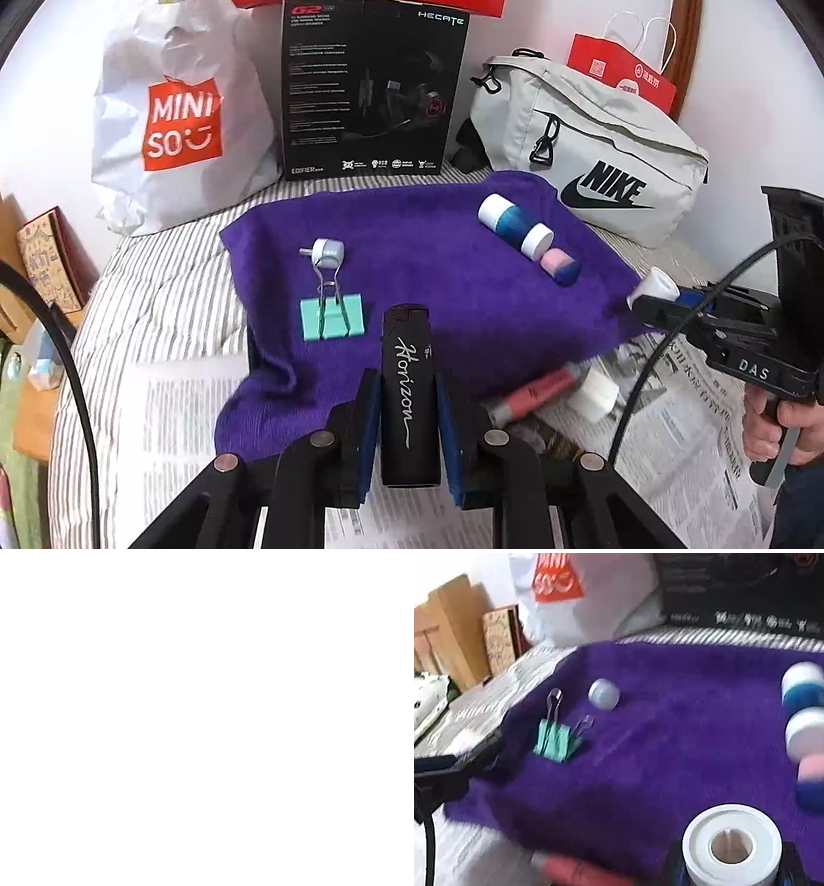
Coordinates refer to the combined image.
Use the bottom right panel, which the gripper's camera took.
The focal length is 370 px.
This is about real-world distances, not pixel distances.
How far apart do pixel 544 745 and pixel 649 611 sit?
24.7 cm

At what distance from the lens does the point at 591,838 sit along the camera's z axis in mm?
183

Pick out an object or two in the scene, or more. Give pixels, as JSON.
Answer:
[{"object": "white tape roll", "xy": [732, 863]}]

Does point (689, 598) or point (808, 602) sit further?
point (689, 598)

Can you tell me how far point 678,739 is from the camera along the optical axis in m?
0.27

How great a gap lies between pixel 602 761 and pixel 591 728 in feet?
0.17

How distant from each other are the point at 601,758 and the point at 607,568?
24.6cm

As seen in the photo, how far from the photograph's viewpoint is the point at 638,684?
354mm

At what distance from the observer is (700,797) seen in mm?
220

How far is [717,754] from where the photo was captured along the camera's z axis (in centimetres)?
24.7

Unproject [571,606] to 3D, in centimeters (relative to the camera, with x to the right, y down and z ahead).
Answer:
(-6.6, -14.1, 44.5)

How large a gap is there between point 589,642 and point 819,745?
0.36 m

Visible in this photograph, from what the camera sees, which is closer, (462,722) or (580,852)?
(580,852)

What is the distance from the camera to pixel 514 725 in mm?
328

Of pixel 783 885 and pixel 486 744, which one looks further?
pixel 486 744

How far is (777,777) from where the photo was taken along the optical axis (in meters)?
0.21

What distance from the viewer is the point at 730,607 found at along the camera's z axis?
0.39 meters

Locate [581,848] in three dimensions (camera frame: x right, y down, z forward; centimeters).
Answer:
(-2.3, 6.9, 19.2)
